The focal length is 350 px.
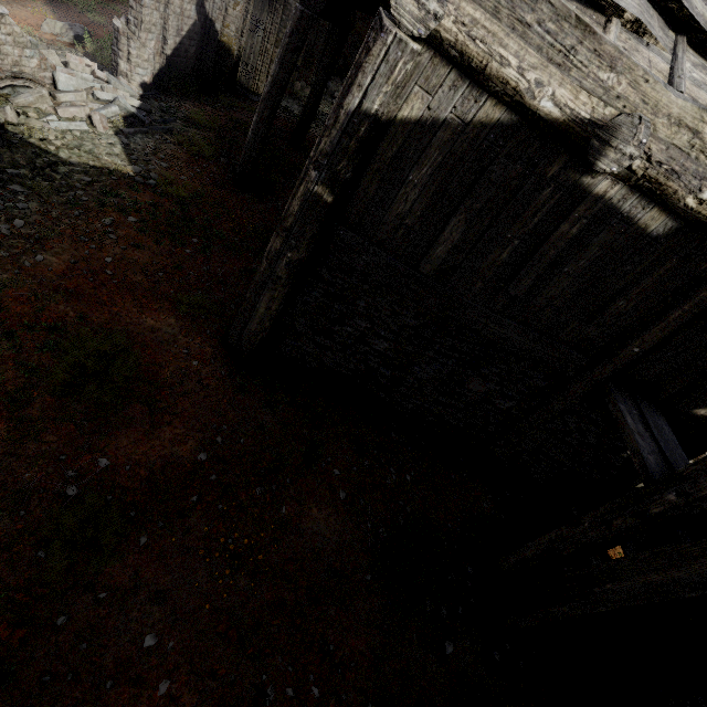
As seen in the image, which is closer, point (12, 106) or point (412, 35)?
point (412, 35)

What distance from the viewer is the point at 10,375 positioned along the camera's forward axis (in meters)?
4.37

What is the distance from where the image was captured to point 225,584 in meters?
3.98

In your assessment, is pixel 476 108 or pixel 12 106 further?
pixel 12 106

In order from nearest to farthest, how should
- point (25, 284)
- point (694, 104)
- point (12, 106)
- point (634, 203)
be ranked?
point (694, 104), point (634, 203), point (25, 284), point (12, 106)

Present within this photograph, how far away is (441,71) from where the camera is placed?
3701 mm

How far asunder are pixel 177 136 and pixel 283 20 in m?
9.45

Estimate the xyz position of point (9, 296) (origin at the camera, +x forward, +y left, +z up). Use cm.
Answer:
(493, 479, 79)

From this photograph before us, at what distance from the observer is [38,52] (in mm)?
7500

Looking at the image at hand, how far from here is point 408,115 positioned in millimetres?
3953

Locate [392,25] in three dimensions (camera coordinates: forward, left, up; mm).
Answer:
(3430, -380, 3178)

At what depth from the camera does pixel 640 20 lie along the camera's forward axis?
143 inches

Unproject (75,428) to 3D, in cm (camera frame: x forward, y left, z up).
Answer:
(433, 340, -91)

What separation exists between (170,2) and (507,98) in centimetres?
1107

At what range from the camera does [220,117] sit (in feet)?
37.6

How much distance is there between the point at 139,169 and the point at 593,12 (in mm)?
8309

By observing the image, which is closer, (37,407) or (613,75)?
(613,75)

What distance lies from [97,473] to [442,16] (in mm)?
6047

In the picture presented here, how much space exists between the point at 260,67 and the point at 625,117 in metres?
16.5

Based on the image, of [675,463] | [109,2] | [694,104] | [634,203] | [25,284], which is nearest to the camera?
[694,104]

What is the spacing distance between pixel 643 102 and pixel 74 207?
846 cm

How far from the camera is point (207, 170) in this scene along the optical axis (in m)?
9.09

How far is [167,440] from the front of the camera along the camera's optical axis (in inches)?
185
